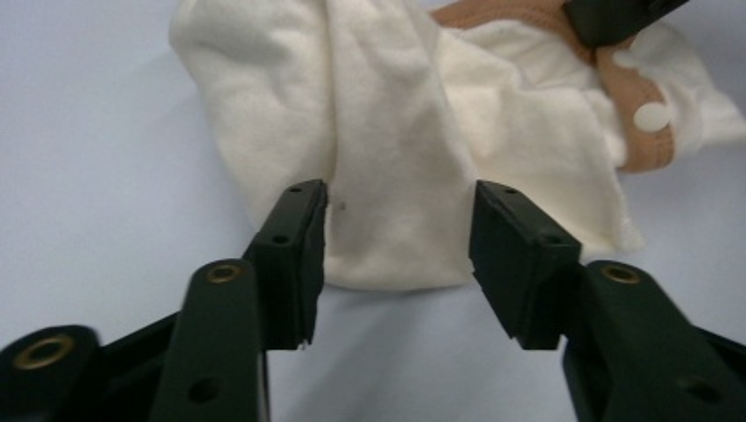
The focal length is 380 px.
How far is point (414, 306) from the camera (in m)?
0.12
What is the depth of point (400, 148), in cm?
9.5
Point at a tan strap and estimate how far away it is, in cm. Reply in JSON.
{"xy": [632, 92], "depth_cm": 11.5}
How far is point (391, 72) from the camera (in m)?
0.09
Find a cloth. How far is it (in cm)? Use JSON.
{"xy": [382, 102], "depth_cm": 9.2}
